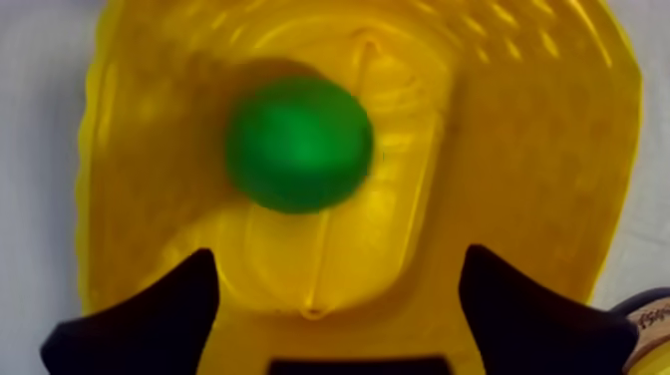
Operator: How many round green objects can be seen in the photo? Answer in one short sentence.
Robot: There is one round green object.
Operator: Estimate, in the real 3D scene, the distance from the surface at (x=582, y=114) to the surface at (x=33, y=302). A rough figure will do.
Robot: ~0.36 m
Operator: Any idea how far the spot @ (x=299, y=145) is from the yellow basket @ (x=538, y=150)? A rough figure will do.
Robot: ~0.11 m
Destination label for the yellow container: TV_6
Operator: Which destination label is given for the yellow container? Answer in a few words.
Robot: TV_6
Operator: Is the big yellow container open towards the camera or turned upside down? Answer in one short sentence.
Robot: The yellow container is open towards the camera.
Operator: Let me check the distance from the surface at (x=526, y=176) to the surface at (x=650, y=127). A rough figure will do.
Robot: ~0.18 m
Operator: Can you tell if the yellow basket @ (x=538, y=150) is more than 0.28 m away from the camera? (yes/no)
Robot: no
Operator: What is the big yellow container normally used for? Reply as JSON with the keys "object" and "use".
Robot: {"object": "yellow container", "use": "holding or carrying things"}
